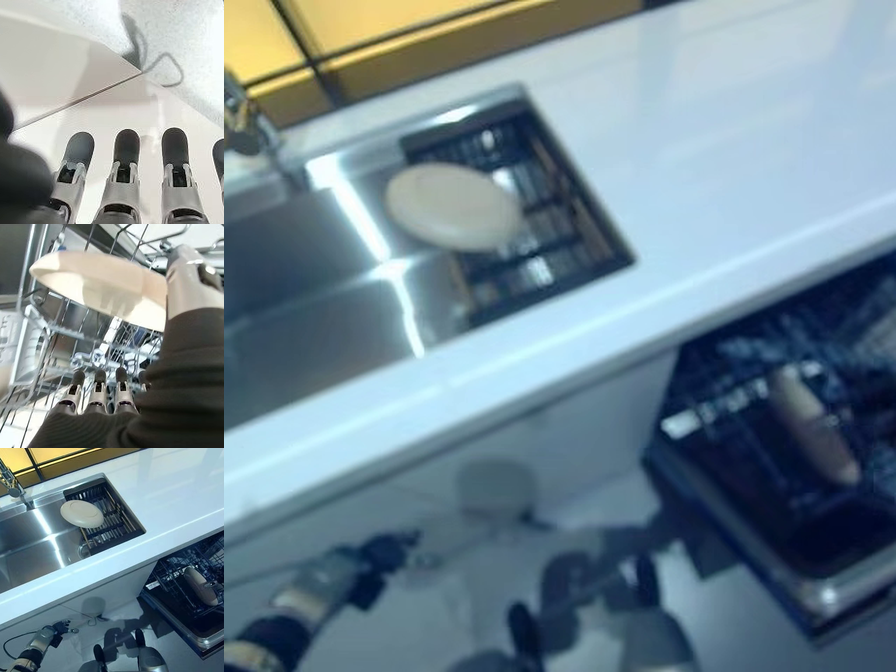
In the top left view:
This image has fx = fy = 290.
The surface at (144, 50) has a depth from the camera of fifty-nine centimetres.
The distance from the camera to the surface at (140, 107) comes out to thirty-four centimetres.
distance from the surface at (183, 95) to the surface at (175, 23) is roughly fourteen centimetres
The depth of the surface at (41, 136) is nineteen centimetres.
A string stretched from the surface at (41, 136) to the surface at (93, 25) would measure forty-six centimetres.
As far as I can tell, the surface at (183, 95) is fifty-eight centimetres from the camera.
